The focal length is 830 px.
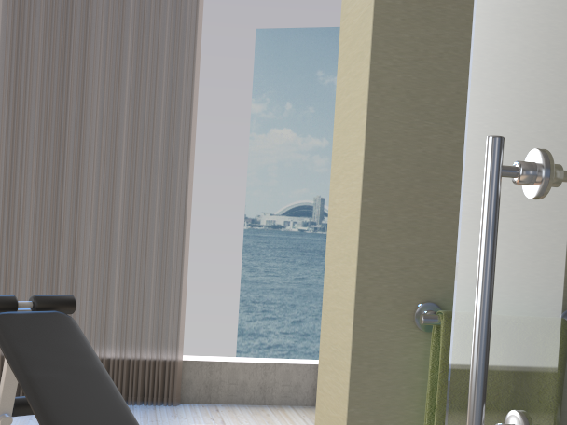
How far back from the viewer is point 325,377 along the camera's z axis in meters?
1.36

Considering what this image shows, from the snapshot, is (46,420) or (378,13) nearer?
(378,13)

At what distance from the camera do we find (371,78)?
1230mm

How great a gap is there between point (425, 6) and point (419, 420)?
623 mm

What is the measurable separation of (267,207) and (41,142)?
31226 millimetres

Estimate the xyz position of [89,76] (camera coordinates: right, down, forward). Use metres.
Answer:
(-1.10, -0.77, 4.77)

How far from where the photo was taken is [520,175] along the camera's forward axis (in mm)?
742

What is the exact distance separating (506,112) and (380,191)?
417 mm

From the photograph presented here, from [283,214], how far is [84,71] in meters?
30.9

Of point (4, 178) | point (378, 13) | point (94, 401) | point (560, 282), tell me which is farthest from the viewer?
point (4, 178)

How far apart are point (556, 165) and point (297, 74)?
35.5m

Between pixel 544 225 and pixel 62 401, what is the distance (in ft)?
8.02

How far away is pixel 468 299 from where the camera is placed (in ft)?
2.89

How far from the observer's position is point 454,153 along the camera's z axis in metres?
1.25

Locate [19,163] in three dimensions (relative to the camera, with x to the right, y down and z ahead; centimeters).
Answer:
(-149, -27, 470)

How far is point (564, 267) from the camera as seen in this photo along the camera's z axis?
69 centimetres

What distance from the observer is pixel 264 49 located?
3628cm

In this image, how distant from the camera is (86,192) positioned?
4.74 m

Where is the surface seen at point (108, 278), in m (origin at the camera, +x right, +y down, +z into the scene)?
(-1.01, 0.38, 4.75)

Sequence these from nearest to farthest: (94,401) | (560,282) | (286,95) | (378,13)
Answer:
(560,282)
(378,13)
(94,401)
(286,95)

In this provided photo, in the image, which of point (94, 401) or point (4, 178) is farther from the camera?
point (4, 178)

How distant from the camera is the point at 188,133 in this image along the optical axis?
489 cm

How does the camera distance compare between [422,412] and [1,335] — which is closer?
[422,412]
